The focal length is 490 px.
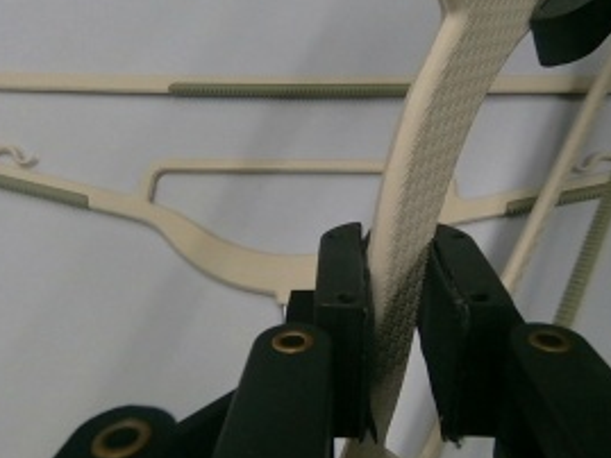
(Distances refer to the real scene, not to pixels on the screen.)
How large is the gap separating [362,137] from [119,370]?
0.157m

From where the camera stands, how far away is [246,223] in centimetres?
23.7

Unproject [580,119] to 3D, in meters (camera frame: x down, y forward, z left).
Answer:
(-0.056, 0.241, -0.140)

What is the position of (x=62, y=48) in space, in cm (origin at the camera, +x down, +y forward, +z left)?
(-10.6, 30.2, 14.3)

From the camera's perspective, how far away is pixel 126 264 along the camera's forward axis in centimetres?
23.3

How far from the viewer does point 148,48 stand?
0.971 feet

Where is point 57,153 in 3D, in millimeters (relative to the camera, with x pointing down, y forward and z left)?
(-40, 267, 128)

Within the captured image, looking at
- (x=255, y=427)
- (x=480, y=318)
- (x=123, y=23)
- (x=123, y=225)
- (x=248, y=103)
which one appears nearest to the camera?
(x=255, y=427)

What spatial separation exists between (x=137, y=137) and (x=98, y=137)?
0.021 meters

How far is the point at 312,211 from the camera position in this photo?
0.774 feet

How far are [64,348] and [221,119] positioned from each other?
0.439 feet

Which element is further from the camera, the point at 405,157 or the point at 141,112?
the point at 141,112

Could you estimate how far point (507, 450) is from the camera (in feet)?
0.231

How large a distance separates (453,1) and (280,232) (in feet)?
0.531

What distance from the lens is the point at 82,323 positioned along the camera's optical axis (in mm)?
222

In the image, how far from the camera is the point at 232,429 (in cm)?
5.2

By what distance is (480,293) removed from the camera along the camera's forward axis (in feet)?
0.251

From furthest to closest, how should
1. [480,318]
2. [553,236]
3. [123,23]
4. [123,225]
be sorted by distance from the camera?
[123,23], [123,225], [553,236], [480,318]

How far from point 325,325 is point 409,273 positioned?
0.025 m

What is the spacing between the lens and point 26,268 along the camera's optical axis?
0.777ft

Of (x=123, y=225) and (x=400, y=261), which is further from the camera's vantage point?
(x=123, y=225)

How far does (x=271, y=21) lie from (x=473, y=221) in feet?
0.562
